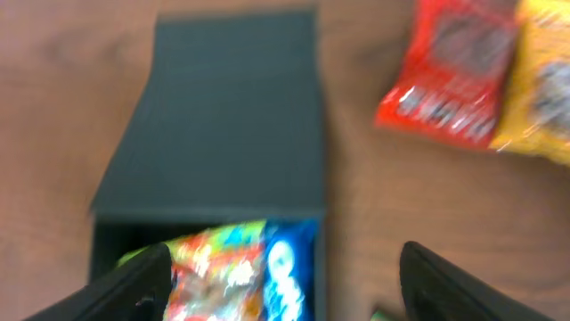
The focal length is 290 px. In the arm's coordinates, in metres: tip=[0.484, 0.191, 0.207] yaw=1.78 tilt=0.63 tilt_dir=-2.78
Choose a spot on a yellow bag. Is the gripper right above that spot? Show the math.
Yellow bag: at (533, 130)
Going straight down, the gripper lands at: (304, 234)
Error right in the image ≈ 0.219 m
Error up in the image ≈ 0.099 m
Image right, in the arm's axes = (cos(yaw), sin(yaw)) = (cos(1.78), sin(1.78)) = (-0.208, 0.978)
Image up, in the arm's axes = (-sin(yaw), cos(yaw)) = (-0.978, -0.208)
Move = error right × image right + error up × image up = 0.219 × (-0.208, 0.978) + 0.099 × (-0.978, -0.208) = (-0.142, 0.194) m
Target = tip + move = (0.484, 0.191) + (-0.142, 0.194) = (0.342, 0.385) m
Length of the move = √((-0.142)² + 0.194²) = 0.240 m
Lined up (within 0.02 m)? 0.240 ≥ 0.02, so no
